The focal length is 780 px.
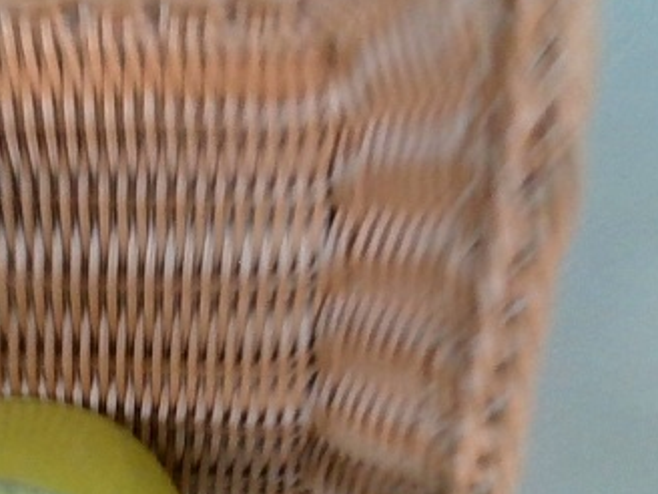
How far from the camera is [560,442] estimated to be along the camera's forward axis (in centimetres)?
23.8

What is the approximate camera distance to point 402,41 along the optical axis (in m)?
0.179

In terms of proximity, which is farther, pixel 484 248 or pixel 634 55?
pixel 634 55

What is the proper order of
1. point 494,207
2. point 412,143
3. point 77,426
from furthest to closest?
point 77,426, point 412,143, point 494,207

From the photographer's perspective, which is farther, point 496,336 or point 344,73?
point 344,73

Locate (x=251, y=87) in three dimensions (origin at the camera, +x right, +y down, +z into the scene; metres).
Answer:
(-0.020, -0.040, 0.198)

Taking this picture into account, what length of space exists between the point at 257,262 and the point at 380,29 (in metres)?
0.066

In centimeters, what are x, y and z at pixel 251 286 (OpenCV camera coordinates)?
(-2.1, 1.1, 21.0)

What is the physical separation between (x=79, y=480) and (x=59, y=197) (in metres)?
0.073

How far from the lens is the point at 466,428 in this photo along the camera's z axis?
169 mm

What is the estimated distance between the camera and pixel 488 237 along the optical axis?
162 mm

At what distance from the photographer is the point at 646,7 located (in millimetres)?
212

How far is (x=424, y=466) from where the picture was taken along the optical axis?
181mm

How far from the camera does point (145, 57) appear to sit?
193mm

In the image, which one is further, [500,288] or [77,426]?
[77,426]

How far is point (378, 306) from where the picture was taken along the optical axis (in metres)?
0.192

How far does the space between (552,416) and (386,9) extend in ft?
0.420

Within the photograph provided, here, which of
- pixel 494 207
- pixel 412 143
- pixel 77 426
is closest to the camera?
pixel 494 207

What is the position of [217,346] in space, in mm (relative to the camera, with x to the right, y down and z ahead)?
(-31, 28, 213)

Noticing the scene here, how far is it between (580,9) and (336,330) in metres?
0.097

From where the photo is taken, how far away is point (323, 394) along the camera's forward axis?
213 millimetres

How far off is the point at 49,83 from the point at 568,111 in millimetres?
121

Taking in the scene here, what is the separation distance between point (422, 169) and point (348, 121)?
30 millimetres
